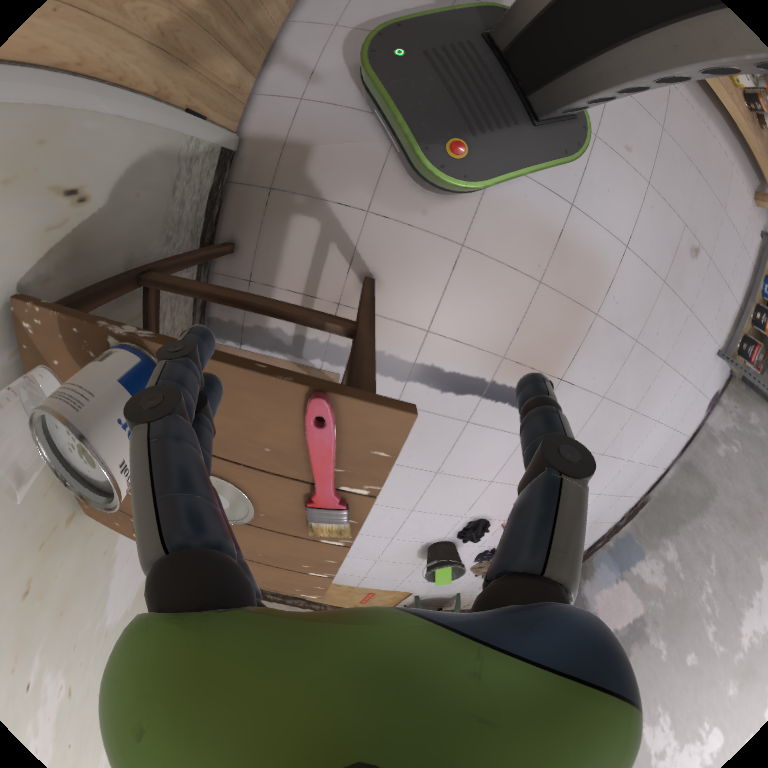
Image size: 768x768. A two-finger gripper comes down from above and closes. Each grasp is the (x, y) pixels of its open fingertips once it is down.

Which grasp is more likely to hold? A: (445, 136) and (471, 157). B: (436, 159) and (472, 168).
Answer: A

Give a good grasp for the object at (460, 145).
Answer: [[448, 138], [466, 157]]

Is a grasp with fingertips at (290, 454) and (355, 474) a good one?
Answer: Yes

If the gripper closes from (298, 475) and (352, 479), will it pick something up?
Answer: Yes

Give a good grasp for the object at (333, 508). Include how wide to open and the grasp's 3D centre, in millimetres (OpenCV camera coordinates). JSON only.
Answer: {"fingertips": [[305, 476], [345, 479]], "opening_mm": 42, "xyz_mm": [-60, 96, 300]}

